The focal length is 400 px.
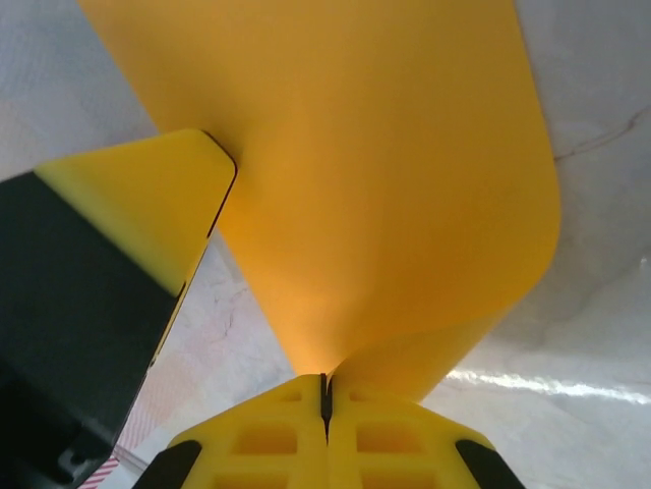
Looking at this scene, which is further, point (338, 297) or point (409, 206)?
point (338, 297)

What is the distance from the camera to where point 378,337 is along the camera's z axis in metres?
0.108

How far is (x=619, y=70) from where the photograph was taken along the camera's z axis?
2.17 inches

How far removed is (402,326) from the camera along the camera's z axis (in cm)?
10.2

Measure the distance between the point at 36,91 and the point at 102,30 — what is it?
6.1 cm

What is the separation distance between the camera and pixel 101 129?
5.44 inches

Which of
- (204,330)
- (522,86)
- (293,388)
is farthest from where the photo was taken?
(204,330)

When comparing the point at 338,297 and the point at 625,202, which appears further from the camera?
the point at 338,297

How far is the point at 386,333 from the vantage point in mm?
106

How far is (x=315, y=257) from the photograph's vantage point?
0.107 m

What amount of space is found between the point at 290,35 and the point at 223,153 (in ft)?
0.115

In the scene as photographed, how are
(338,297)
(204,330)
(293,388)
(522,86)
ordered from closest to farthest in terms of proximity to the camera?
1. (522,86)
2. (293,388)
3. (338,297)
4. (204,330)

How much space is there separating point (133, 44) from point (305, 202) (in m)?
0.063

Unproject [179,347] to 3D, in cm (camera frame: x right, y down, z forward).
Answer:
(-7.3, 5.3, 20.6)

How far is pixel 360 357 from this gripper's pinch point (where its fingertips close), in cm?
1.6

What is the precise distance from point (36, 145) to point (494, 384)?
0.662ft

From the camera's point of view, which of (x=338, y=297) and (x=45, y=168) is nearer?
(x=45, y=168)

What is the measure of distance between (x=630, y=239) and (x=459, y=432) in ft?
0.139

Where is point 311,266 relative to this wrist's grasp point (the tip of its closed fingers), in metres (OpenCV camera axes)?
(-0.004, -0.029, 0.017)

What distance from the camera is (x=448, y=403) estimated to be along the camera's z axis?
0.111 m

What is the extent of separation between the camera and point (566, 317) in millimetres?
79

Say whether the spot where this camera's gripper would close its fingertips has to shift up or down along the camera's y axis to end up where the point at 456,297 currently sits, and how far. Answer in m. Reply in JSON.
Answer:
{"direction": "up", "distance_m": 0.023}

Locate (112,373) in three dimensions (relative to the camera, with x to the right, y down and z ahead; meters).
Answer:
(-0.042, 0.026, 0.080)

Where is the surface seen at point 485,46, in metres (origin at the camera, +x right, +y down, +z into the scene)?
(0.026, -0.031, 0.062)

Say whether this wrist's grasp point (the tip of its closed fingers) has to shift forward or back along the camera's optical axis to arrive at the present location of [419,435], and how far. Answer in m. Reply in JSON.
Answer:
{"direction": "back", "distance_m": 0.028}

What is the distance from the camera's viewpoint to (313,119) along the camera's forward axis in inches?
3.37

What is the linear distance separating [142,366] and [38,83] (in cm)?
12.5
